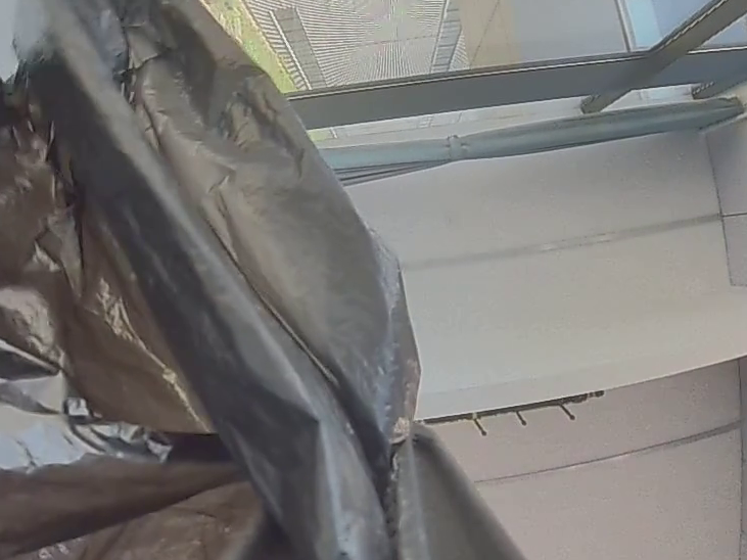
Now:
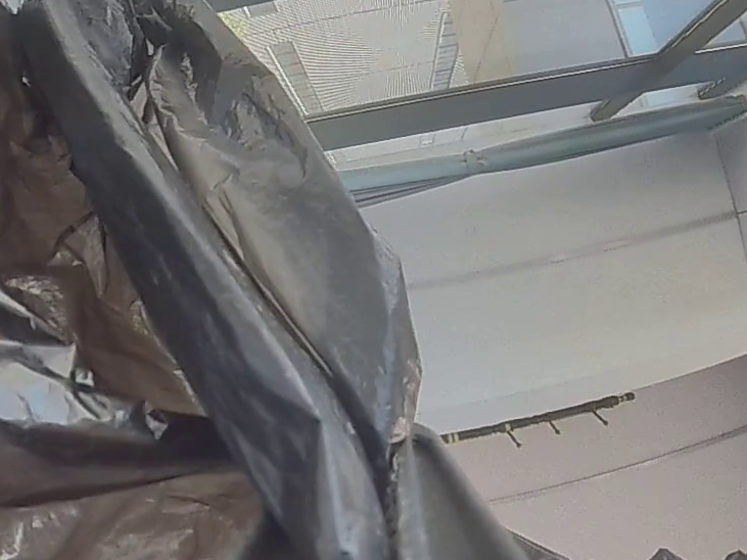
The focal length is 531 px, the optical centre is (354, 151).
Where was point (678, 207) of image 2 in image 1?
[664, 206]
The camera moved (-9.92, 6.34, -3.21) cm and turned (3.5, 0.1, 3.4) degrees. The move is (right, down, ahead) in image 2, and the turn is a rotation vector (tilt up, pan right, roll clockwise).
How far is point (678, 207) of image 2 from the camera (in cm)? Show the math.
In image 1: (664, 206)
Lens distortion: too large to triangulate
Estimated depth ≈ 323.3 cm
